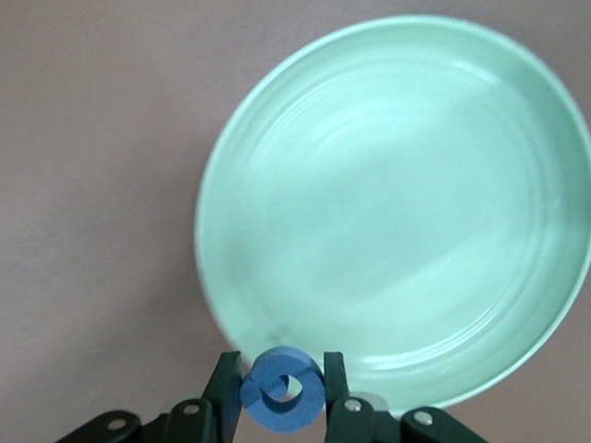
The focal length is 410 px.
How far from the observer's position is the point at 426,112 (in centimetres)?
20.1

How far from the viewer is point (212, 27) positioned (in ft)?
0.632

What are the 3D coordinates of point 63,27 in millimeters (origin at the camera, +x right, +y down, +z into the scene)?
(-107, -90, 190)

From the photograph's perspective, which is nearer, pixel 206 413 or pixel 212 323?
pixel 206 413

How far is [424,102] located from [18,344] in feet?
0.823

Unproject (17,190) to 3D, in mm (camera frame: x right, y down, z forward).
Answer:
(-139, -15, 205)

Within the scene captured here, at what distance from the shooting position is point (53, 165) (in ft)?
0.667

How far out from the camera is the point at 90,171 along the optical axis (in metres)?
0.205

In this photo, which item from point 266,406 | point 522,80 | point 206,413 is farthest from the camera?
point 522,80

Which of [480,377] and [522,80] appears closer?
[522,80]

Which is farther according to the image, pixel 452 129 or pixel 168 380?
pixel 168 380

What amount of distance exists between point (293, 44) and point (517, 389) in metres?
0.242

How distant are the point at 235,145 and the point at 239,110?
0.060 ft

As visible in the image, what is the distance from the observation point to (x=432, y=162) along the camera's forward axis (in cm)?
20.8

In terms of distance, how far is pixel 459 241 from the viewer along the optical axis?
0.218 meters

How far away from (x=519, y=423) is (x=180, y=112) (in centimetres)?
27.7

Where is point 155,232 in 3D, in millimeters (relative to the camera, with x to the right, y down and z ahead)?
(-73, 6, 213)

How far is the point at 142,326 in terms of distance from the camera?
0.735 feet

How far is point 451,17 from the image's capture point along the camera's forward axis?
0.645ft

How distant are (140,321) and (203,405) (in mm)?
121

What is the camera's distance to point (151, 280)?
0.219 metres

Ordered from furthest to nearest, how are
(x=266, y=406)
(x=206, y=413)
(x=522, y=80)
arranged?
(x=522, y=80)
(x=266, y=406)
(x=206, y=413)

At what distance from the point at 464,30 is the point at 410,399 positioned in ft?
0.617
